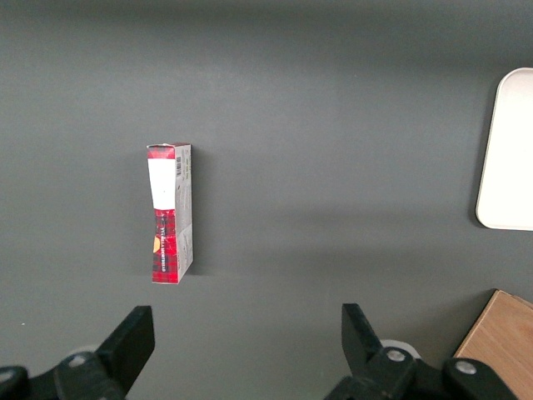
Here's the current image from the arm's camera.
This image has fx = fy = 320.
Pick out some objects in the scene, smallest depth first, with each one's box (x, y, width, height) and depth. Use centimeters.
red and white box: [147, 142, 46, 142], 43.8 cm
brown wooden block: [455, 290, 78, 110], 54.0 cm
white tray: [476, 68, 57, 162], 54.8 cm

